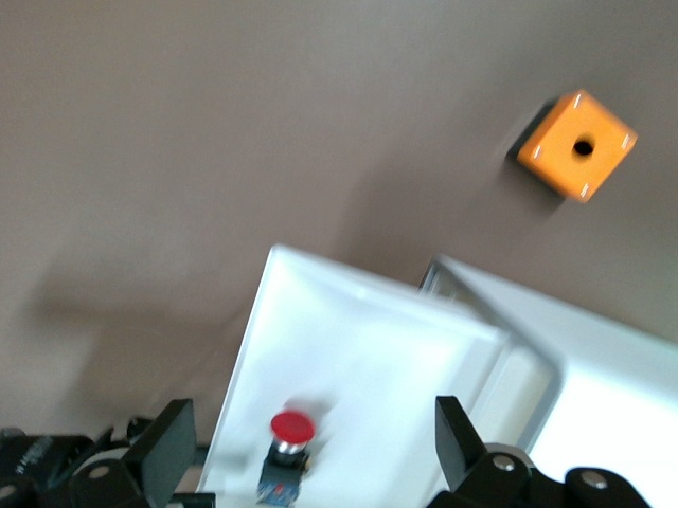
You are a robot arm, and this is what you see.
- Pixel (484,321) — depth? Roughly is fine.
- Roughly 317 mm.
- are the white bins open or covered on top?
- they're open on top, with no lids on.
- Is the button @ (288,437) or pixel (43,290) the nearer one?
- The button @ (288,437) is closest.
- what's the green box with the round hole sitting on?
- the box with the round hole is actually orange, and it's sitting on the plain greyish-brown surface.
- Along the viewing direction, how far away is pixel (421,461)? Roughly is fine.
- Pixel (421,461) sits about 380 mm away.
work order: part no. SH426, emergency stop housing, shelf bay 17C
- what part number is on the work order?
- the part number is SH426.
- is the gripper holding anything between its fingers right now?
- no, nothing's gripped
- From this vantage point, how far off is the point @ (360,339)? Roughly is fine.
- It's roughly 351 mm from the lens.
